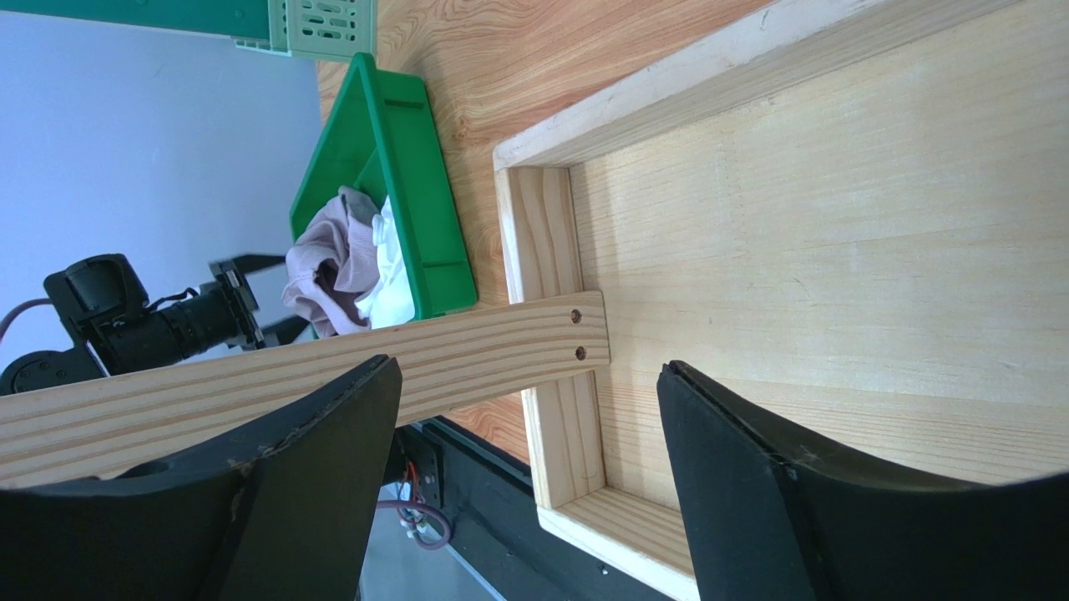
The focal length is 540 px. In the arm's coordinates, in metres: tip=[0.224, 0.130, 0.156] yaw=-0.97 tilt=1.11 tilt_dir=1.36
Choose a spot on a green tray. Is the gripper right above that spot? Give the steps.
Green tray: at (398, 148)
Spot straight below the gripper: (793, 303)
Error right in the image ≈ -0.322 m
Error up in the image ≈ 0.090 m
Image right, in the arm's axes = (cos(yaw), sin(yaw)) = (cos(-0.97), sin(-0.97)) = (0.565, -0.825)
Image up, in the arm's axes = (-sin(yaw), cos(yaw)) = (0.825, 0.565)
Move = error right × image right + error up × image up = -0.322 × (0.565, -0.825) + 0.090 × (0.825, 0.565) = (-0.108, 0.317) m
Goal = tip + move = (0.224, 0.130) + (-0.108, 0.317) = (0.116, 0.447) m
Length of the move = √((-0.108)² + 0.317²) = 0.335 m
Lined up (within 0.02 m)? 0.335 ≥ 0.02, so no
